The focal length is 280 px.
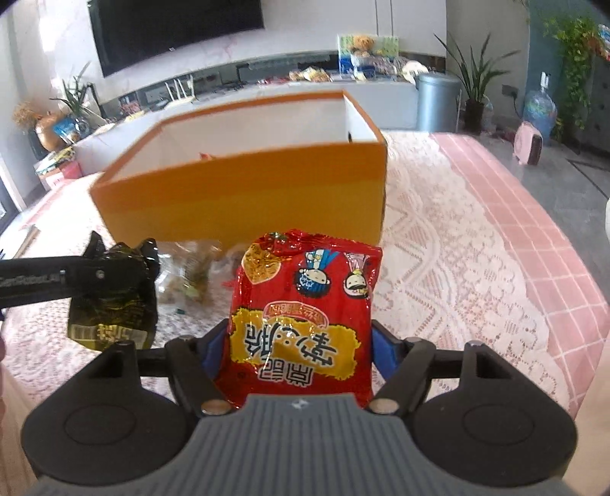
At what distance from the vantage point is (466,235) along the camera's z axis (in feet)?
0.955

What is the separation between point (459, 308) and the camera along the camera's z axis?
8.92 inches

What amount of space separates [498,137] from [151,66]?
8.071 feet

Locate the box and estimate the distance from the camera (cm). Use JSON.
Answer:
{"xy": [248, 194], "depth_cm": 24.2}

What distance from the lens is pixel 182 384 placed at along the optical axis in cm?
6.4

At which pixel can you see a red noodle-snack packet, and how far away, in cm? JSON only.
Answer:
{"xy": [305, 298], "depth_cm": 12.9}

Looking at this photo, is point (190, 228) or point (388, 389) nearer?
point (388, 389)

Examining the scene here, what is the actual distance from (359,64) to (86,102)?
2037 millimetres

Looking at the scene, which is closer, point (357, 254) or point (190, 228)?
point (357, 254)

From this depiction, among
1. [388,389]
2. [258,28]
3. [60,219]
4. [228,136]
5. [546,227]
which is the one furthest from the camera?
[258,28]

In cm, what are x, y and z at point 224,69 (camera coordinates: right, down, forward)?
(-51.2, -124.8, 155.1)

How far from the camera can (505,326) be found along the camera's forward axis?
8.04 inches

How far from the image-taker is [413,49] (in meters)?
1.410

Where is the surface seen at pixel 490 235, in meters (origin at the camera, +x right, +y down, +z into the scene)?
(0.226, -0.026, 0.287)

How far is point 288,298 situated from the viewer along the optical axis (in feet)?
0.421

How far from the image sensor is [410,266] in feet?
0.878

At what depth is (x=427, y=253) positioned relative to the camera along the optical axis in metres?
0.278

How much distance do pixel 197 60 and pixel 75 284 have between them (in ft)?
6.530

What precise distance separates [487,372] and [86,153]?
242.5 centimetres

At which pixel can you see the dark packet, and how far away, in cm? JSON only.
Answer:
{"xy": [114, 305], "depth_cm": 16.7}
